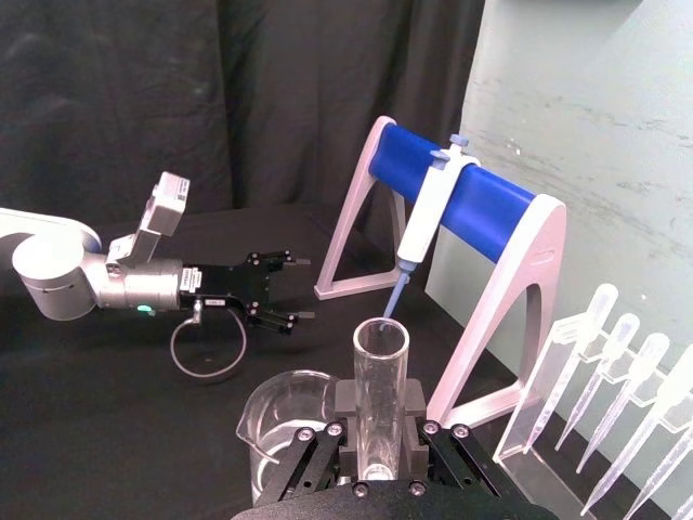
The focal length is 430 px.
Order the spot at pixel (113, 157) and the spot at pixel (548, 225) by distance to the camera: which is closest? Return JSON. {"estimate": "spot at pixel (548, 225)"}
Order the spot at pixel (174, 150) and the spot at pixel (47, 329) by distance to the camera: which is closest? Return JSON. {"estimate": "spot at pixel (47, 329)"}
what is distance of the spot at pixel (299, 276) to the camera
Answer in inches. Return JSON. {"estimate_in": 27.9}
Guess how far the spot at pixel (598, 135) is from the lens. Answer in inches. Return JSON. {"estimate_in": 27.2}
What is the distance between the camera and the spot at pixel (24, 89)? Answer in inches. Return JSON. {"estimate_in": 25.7}
